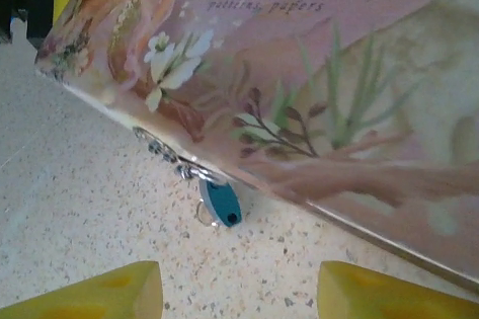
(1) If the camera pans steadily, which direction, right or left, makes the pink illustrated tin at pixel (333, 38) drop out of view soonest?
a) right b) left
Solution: b)
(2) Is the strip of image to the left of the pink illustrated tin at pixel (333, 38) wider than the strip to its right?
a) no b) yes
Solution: b)
